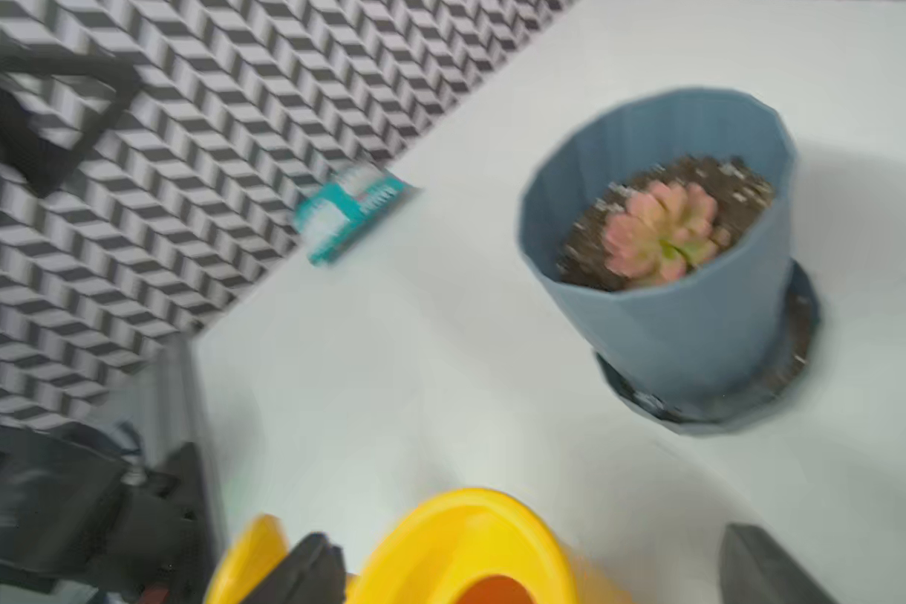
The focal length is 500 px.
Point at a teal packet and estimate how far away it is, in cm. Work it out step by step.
Position in the image: (334, 216)
Opposite edges: (303, 244), (385, 171)
Apparent size = √((385 − 303)² + (244 − 171)²) = 110 px
Real size ≈ 12.7 cm
Distance from the camera = focal length × real size / apparent size = 500 × 12.7 / 110 = 57.7 cm
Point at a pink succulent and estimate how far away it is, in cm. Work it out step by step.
Position in the image: (656, 235)
Opposite edges: (603, 235), (711, 231)
Apparent size = √((711 − 603)² + (235 − 231)²) = 108 px
Real size ≈ 5.3 cm
Distance from the camera = focal length × real size / apparent size = 500 × 5.3 / 108 = 24.5 cm
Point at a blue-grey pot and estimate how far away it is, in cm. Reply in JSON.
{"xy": [685, 337], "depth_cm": 21.5}
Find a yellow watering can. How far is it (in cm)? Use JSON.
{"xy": [473, 603], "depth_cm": 17.7}
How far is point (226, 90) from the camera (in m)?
0.577
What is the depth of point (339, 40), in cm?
63.5
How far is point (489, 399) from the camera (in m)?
0.356
